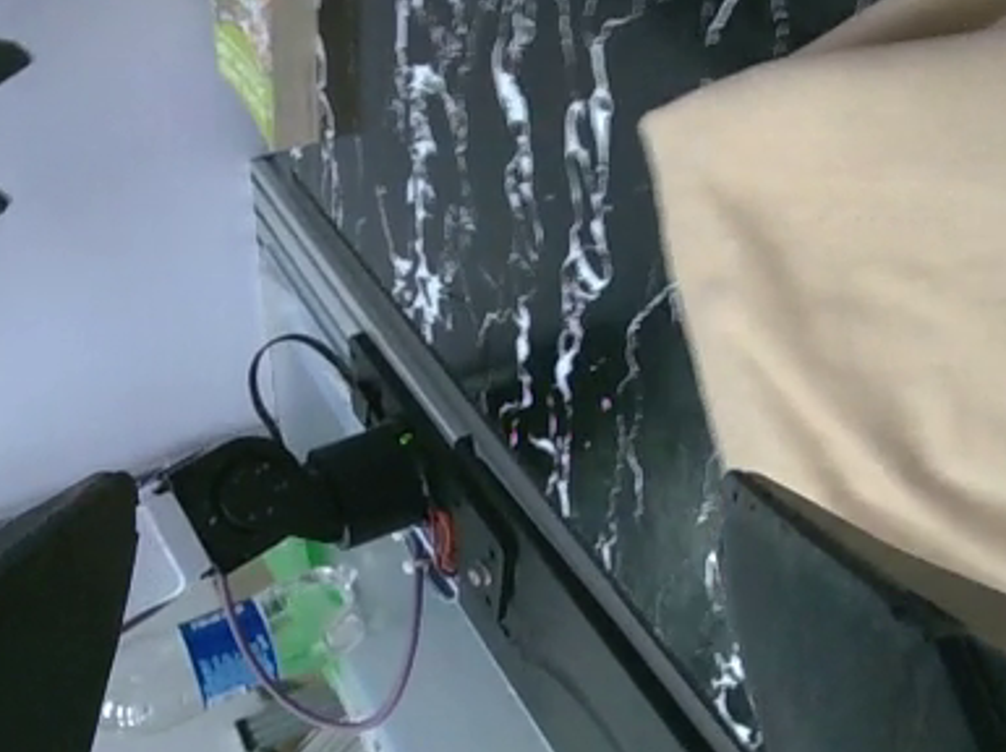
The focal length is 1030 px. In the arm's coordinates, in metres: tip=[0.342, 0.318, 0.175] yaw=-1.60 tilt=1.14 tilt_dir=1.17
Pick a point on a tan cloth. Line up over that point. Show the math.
Tan cloth: pixel (960, 228)
Going straight down, the gripper lands at: (984, 306)
Offset right in the image ≈ -0.009 m
Offset up in the image ≈ 0.013 m
Image right, in the arm's axes = (cos(yaw), sin(yaw)) = (cos(-1.60), sin(-1.60)) = (-0.029, -1.000)
Image up, in the arm's axes = (-sin(yaw), cos(yaw)) = (1.000, -0.029)
Move = offset right · image right + offset up · image up = -0.009 · (-0.029, -1.000) + 0.013 · (1.000, -0.029) = (0.013, 0.009) m
New position = tip + move = (0.342, 0.318) + (0.013, 0.009) = (0.355, 0.327) m
Length of the move = √(0.013² + 0.009²) = 0.016 m
Lined up already (within 0.02 m)? 0.016 < 0.02, so yes
